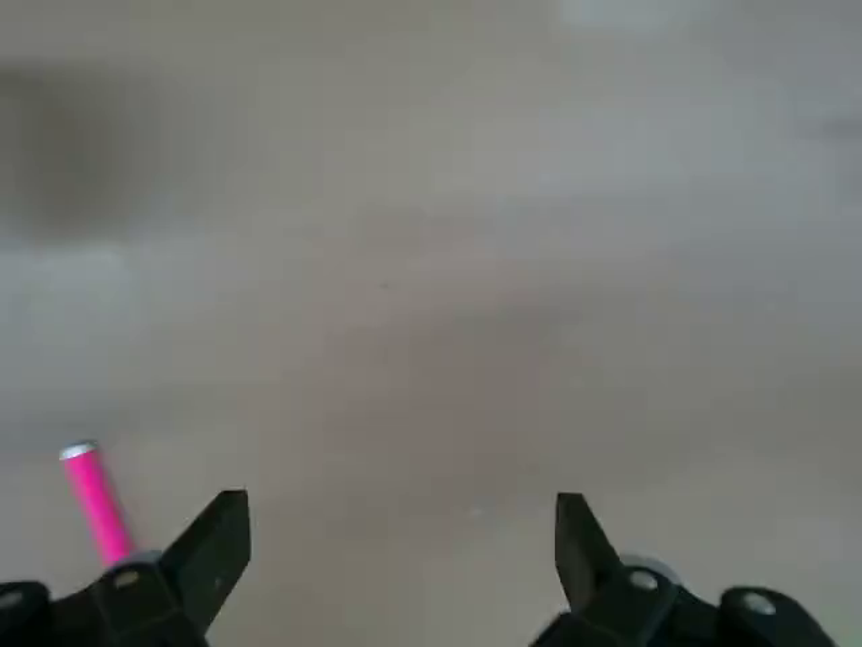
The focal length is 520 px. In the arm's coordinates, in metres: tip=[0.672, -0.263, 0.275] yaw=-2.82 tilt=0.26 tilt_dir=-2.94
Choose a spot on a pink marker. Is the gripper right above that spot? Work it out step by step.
Pink marker: at (90, 484)
Going straight down, the gripper lands at: (341, 342)
Offset right in the image ~ -0.188 m
Offset up in the image ~ -0.096 m
Image right, in the arm's axes = (cos(yaw), sin(yaw)) = (cos(-2.82), sin(-2.82)) = (-0.949, -0.316)
Image up, in the arm's axes = (-sin(yaw), cos(yaw)) = (0.316, -0.949)
Move = offset right * image right + offset up * image up = -0.188 * (-0.949, -0.316) + (-0.096) * (0.316, -0.949) = (0.148, 0.151) m
Goal = tip + move = (0.672, -0.263) + (0.148, 0.151) = (0.820, -0.112) m
Distance to move = sqrt(0.148**2 + 0.151**2) = 0.211 m
Lined up (within 0.02 m)? 0.211 >= 0.02, so no
